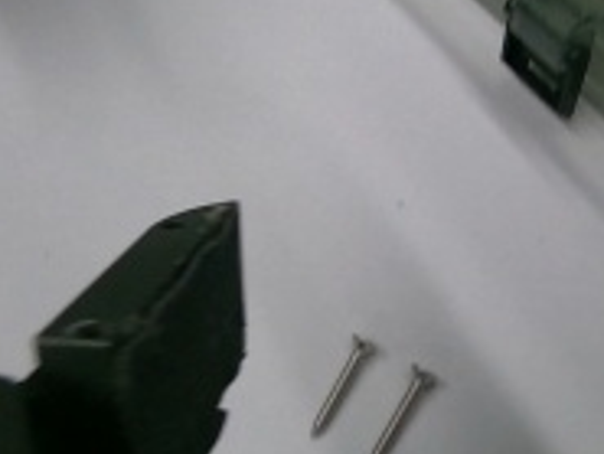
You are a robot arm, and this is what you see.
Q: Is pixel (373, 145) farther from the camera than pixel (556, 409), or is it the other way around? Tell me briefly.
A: That would be pixel (373, 145).
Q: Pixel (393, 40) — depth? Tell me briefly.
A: 212 millimeters or so.
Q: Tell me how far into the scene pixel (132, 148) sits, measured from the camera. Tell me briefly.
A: I'd say 216 millimeters.
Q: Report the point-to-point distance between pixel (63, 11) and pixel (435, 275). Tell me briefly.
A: Somewhere around 161 millimeters.
